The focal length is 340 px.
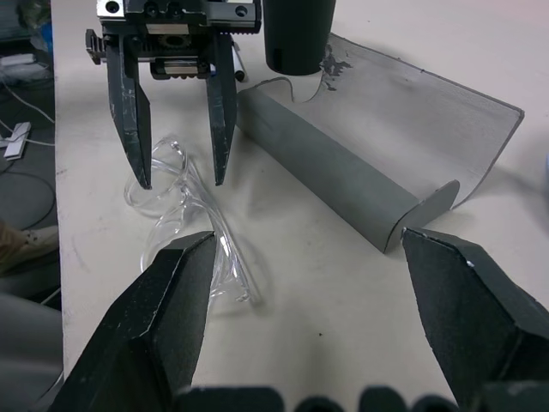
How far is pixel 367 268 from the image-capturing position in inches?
6.30

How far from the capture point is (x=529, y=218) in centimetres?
18.3

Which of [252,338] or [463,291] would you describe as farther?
[252,338]

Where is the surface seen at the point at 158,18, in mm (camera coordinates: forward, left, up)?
(161, 54, 91)

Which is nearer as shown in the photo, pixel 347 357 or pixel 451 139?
pixel 347 357

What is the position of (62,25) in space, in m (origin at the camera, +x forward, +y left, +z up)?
(0.393, 0.244, 0.214)

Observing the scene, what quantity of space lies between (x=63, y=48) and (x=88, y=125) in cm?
16.8

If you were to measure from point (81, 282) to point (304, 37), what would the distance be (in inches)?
9.72

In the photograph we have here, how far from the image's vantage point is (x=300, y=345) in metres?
0.134

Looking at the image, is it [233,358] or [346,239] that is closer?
[233,358]

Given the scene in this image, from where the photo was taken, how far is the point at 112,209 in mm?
185

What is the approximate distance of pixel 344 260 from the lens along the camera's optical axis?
0.163 meters

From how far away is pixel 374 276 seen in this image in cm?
15.7

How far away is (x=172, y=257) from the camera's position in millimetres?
78

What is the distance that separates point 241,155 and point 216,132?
0.046 metres

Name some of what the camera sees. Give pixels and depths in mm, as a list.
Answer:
- case (343, 184): 169 mm

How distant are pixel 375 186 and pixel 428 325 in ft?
0.276

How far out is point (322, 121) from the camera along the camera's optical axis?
24.9cm
